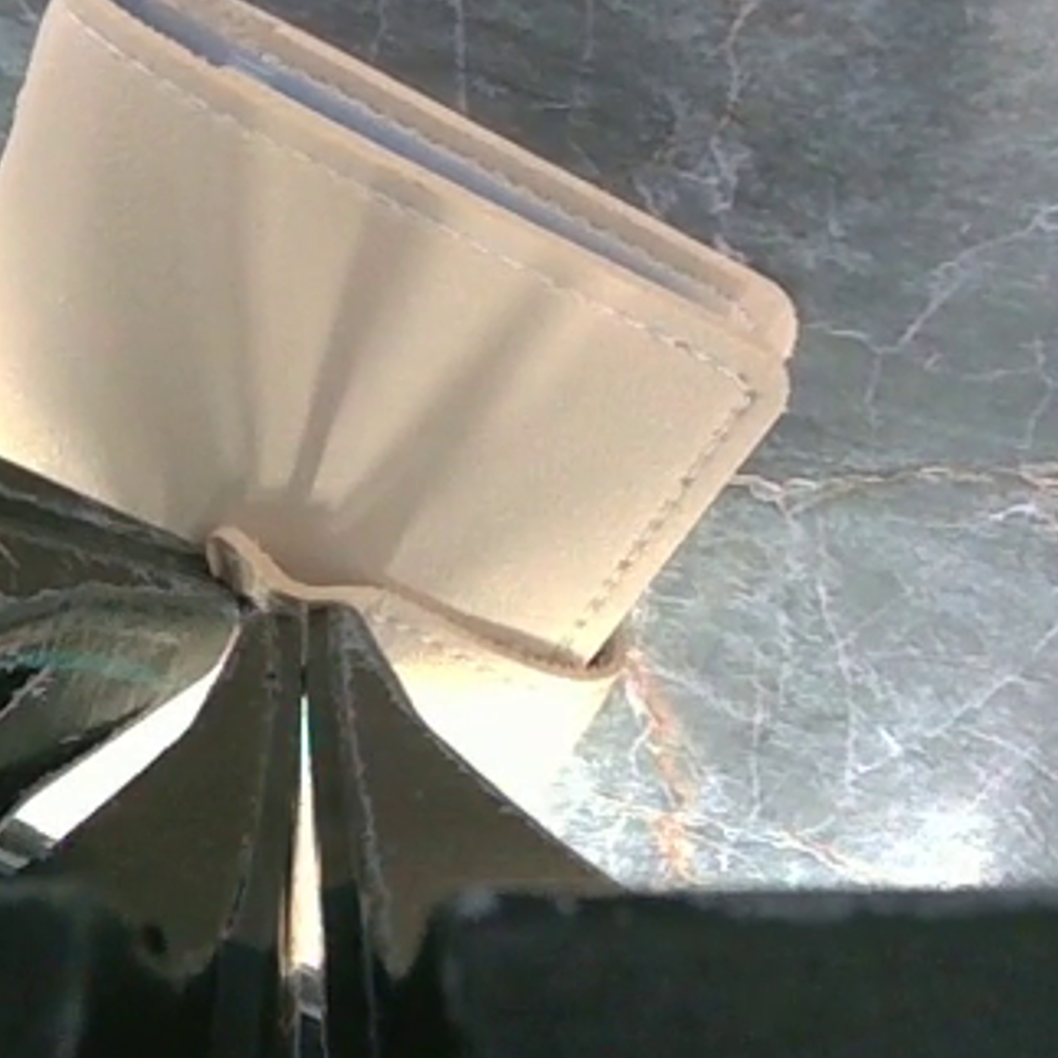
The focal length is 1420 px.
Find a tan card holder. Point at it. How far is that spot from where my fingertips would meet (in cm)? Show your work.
Where the fingertips would meet: at (316, 637), depth: about 14.9 cm
Tan card holder: at (329, 335), depth: about 13.6 cm
Forward = object depth - fingertip depth = 13.6 - 14.9 = -1.3 cm
Right of the fingertips: about 0.1 cm
Down from the fingertips: about -3.0 cm
Total distance = sqrt(forward^2 + right^2 + down^2) = sqrt((-1.3)^2 + 0.1^2 + (-3.0)^2) = 3.3 cm
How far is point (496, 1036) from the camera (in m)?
0.032
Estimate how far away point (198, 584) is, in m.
0.145
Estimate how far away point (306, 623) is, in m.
0.139
